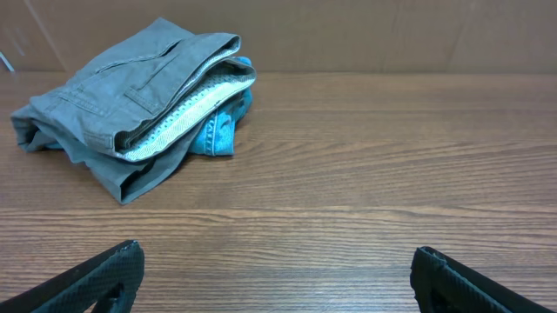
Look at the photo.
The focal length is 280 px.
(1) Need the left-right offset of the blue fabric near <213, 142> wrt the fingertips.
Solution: 8.3 cm to the left
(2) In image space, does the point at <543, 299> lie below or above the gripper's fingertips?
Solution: below
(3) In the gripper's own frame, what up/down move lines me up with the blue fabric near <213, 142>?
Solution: 6.8 cm down
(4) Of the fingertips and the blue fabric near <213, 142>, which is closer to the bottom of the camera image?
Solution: the fingertips
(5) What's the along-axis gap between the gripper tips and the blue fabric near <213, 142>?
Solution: 25.8 cm
